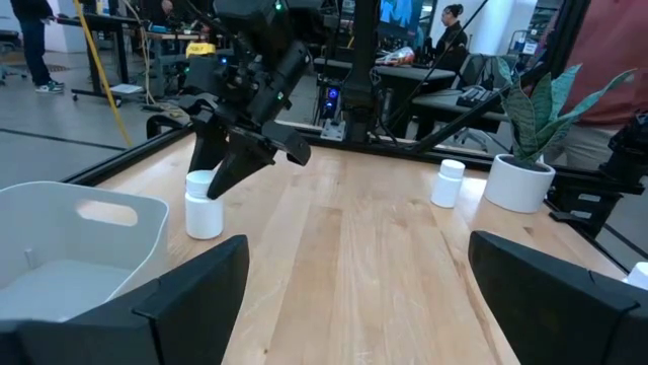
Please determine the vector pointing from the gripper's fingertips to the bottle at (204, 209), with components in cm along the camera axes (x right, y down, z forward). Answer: (-14.7, 0.7, 25.5)
